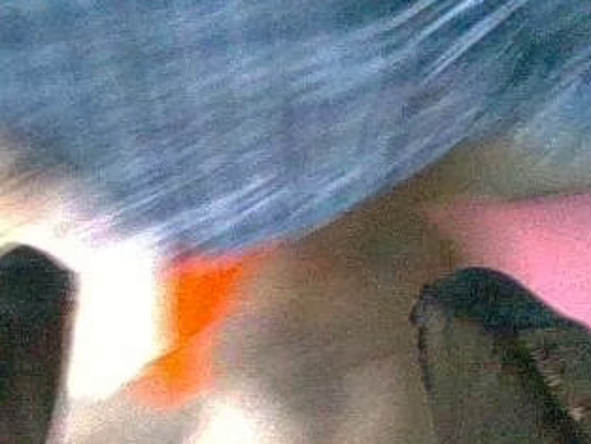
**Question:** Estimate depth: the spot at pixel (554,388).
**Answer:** 0.072 metres.

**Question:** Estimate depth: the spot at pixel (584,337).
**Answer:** 0.081 metres.

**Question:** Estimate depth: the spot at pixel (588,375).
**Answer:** 0.074 metres.

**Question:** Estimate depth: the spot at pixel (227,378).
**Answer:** 0.983 metres.

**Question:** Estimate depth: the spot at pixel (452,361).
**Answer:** 0.091 metres.

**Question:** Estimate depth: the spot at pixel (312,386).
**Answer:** 0.998 metres.

